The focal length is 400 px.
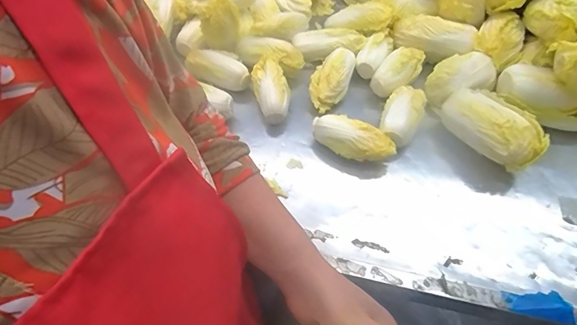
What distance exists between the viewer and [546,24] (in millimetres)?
604

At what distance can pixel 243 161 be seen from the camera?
37.2 centimetres

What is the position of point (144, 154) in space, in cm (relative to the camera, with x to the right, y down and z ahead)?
(-7.3, -0.4, 20.2)

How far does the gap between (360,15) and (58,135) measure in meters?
0.61

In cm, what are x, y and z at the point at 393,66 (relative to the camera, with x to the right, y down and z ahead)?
(16.3, -15.0, 62.6)

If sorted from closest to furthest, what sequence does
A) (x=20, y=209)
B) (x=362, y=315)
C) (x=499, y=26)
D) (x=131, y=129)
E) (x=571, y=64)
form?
(x=20, y=209) < (x=131, y=129) < (x=362, y=315) < (x=571, y=64) < (x=499, y=26)

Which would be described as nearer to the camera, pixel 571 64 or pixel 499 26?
pixel 571 64

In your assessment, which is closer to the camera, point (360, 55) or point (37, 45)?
point (37, 45)

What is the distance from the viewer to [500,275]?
0.48 meters

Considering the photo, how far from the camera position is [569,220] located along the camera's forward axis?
0.53 metres

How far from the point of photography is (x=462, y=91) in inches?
23.50

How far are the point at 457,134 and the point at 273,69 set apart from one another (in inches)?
11.49

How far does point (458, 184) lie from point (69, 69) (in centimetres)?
51.9

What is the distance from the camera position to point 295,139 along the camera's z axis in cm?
59.5

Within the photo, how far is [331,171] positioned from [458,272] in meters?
0.21

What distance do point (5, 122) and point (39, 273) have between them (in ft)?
0.21

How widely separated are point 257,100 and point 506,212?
0.39m

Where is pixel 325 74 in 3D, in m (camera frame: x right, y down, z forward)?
(0.057, -0.136, 0.618)

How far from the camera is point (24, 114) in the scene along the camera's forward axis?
161mm

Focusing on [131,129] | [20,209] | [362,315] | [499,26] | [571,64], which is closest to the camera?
[20,209]

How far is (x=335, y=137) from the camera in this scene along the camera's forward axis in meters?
0.56

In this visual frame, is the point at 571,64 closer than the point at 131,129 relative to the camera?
No

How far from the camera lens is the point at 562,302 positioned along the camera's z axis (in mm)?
422
